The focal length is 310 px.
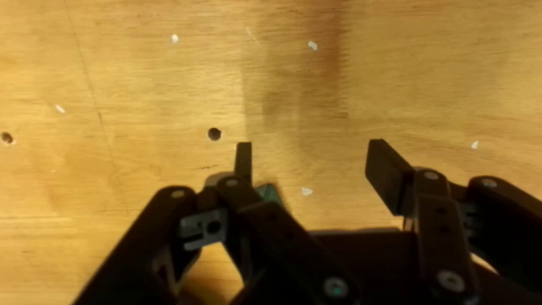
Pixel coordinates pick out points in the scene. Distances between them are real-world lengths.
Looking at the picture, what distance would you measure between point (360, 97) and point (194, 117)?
0.357 feet

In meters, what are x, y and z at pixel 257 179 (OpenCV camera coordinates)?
(-0.010, 0.017, 0.218)

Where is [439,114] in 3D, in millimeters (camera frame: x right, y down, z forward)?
(100, -24, 185)

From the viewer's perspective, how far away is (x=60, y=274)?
281 millimetres

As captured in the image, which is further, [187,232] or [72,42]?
[72,42]

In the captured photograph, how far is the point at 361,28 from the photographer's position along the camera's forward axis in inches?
6.93

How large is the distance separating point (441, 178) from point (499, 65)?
101 millimetres

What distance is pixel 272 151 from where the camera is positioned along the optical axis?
0.21 m

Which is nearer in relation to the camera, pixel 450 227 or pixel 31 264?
pixel 450 227

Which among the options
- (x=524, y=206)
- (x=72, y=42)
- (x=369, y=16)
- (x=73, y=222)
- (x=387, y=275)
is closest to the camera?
(x=387, y=275)

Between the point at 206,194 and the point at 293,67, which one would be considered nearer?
the point at 206,194

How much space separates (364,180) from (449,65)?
0.08m

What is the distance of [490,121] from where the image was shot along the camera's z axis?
18.2 cm

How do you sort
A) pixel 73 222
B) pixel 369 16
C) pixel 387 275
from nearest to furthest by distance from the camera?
pixel 387 275, pixel 369 16, pixel 73 222

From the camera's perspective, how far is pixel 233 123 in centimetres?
20.7

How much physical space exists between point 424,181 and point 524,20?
0.398 ft

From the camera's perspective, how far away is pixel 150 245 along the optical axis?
0.09 metres

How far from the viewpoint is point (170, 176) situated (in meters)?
0.23

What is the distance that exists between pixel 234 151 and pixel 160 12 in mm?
97

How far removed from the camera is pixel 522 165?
18.8cm

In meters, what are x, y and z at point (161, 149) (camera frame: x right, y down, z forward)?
(-0.079, -0.003, 0.222)

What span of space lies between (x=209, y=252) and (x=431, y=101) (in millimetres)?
190

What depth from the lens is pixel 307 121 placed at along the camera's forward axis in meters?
0.20
